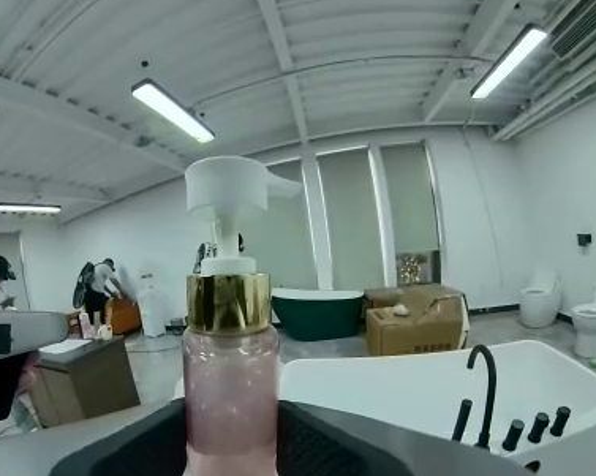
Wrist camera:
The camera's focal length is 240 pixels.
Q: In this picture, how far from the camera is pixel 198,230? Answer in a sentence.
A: I'd estimate 3.56 m.
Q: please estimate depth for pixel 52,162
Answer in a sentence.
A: It's roughly 2.08 m from the lens.
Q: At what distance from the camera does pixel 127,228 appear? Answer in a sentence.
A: I'd say 3.64 m.
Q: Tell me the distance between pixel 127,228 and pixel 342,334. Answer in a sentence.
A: The distance is about 3.97 m.
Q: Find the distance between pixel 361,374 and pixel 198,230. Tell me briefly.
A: Around 3.24 m.
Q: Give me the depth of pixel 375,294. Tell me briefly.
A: 2.69 m or so.
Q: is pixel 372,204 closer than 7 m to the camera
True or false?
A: true
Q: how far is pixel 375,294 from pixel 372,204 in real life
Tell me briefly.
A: About 1.32 m, straight-line.
